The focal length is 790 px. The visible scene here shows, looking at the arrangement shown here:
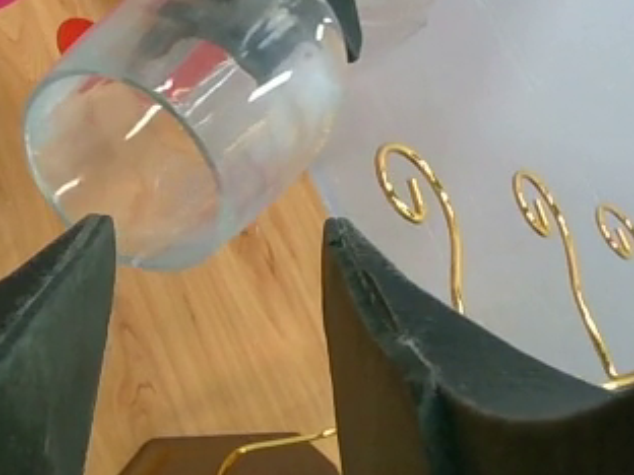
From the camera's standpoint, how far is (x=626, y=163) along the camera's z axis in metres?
0.689

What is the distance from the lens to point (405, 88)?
0.773 meters

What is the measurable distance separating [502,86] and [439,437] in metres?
0.700

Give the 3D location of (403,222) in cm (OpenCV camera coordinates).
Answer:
(8.4, -1.6, 79.3)

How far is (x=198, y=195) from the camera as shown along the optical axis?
0.204 meters

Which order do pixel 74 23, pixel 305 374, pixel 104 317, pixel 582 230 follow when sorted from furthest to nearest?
pixel 582 230
pixel 305 374
pixel 74 23
pixel 104 317

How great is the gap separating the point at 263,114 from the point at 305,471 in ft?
1.421

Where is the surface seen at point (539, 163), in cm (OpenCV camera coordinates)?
(19.8, -6.8, 72.3)

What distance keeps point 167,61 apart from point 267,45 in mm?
31

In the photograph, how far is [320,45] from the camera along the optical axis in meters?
0.227

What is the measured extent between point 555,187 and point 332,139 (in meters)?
0.226

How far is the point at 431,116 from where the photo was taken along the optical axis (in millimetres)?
765

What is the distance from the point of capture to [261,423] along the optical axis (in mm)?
597

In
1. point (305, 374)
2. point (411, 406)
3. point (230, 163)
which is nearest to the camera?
point (411, 406)

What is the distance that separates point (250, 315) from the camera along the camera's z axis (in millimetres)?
644

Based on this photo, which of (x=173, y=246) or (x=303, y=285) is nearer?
(x=173, y=246)

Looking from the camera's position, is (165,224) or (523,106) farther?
(523,106)

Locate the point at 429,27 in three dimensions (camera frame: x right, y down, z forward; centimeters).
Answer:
(10.9, -20.2, 75.3)

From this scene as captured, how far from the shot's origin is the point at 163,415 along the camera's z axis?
525 millimetres

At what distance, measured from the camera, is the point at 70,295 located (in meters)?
0.111

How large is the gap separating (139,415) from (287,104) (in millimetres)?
346

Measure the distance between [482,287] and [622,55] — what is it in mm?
242

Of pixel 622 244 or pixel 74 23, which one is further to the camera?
pixel 622 244
